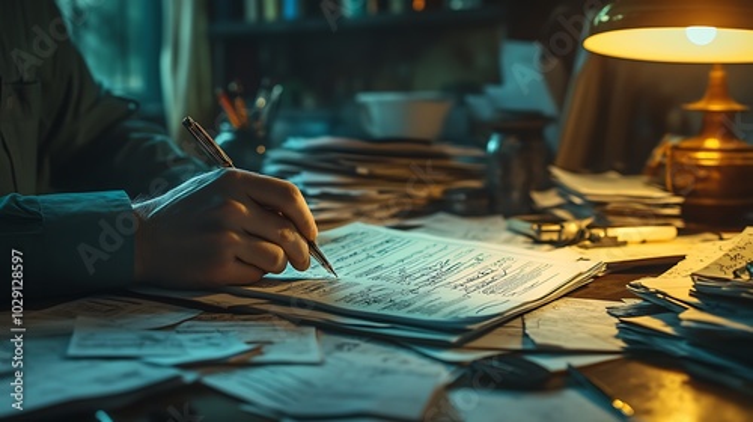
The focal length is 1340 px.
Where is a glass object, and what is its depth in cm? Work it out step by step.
Position in the image: (517, 165)
Edges: (506, 216), (524, 119)
Apparent size = √((524 − 506)² + (216 − 119)²) = 99 px
True size ≈ 12.3 cm
Depth = focal length × true size ÷ apparent size = 1340 × 12.3 ÷ 99 = 166.5 cm
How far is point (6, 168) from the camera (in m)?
1.53
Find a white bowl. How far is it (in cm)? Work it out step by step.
Position in the image: (404, 113)
Edges: (360, 113), (446, 115)
Apparent size = √((446 − 360)² + (115 − 113)²) = 86 px
True size ≈ 13.6 cm
Depth = focal length × true size ÷ apparent size = 1340 × 13.6 ÷ 86 = 211.9 cm
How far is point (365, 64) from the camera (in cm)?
278.7
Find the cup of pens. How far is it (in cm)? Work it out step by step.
Position in the image: (246, 125)
Edges: (241, 168), (262, 85)
Apparent size = √((262 − 241)² + (168 − 85)²) = 86 px
True size ≈ 11.6 cm
Depth = focal length × true size ÷ apparent size = 1340 × 11.6 ÷ 86 = 180.7 cm
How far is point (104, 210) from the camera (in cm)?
125.3
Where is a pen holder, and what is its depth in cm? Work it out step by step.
Position in the image: (243, 148)
Edges: (220, 131), (262, 162)
Apparent size = √((262 − 220)² + (162 − 131)²) = 52 px
True size ≈ 6.9 cm
Depth = focal length × true size ÷ apparent size = 1340 × 6.9 ÷ 52 = 177.8 cm
